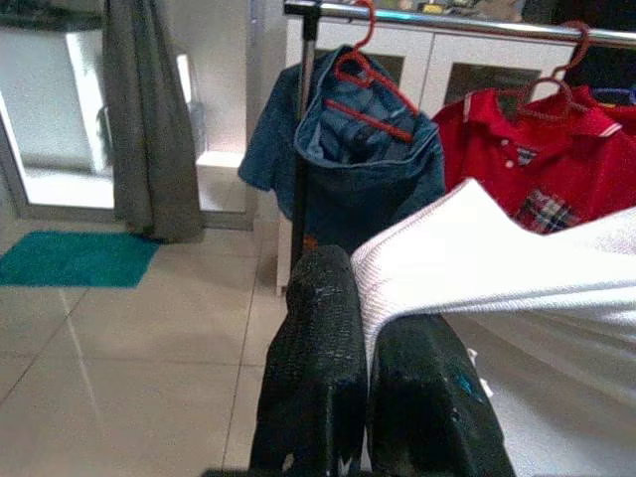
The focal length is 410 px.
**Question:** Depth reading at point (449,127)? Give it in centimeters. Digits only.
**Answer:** 74.5

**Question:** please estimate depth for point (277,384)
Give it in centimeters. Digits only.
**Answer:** 6.2

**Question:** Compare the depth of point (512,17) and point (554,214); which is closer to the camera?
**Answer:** point (554,214)

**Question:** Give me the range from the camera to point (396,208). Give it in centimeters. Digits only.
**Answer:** 63.4

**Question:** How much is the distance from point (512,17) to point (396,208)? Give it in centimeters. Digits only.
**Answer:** 97.8

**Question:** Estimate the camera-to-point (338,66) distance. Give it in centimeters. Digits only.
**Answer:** 63.4

